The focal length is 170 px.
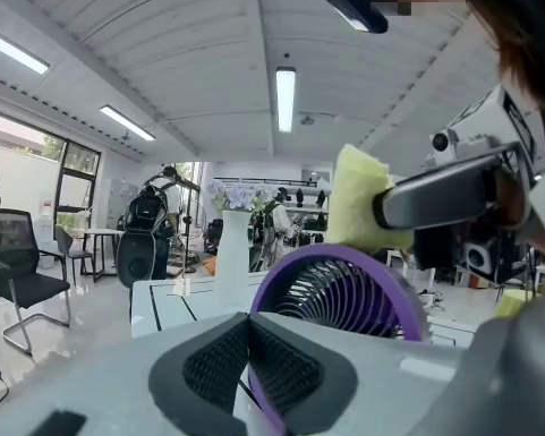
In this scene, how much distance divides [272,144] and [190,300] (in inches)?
137.36

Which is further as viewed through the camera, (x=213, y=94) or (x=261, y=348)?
(x=213, y=94)

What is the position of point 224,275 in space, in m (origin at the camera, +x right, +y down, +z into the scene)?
(-0.114, 0.141, 0.389)

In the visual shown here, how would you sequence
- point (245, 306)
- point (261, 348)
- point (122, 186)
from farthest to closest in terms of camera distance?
1. point (122, 186)
2. point (245, 306)
3. point (261, 348)

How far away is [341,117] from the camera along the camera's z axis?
2280 mm

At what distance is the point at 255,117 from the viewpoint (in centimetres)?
273.0

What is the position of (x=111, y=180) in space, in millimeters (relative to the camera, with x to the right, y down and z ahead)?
(-3537, -909, 2796)

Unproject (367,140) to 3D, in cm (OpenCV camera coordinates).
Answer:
(188.0, -150.5, 305.9)

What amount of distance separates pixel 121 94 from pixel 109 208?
8.426ft

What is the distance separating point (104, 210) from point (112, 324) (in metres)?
3.12

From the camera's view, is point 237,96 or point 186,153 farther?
point 186,153

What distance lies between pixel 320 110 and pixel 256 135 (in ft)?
4.58

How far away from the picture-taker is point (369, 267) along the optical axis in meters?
0.09

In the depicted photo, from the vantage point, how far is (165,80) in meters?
1.71

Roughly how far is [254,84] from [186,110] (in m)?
1.30

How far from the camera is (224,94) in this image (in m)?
2.15

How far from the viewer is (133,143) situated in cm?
323.8

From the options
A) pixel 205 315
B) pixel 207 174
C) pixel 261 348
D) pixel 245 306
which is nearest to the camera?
pixel 261 348

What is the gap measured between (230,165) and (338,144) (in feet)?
10.05

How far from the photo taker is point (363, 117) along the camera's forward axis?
2460 millimetres

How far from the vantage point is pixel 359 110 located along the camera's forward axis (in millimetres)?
2316

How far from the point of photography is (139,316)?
0.24 metres
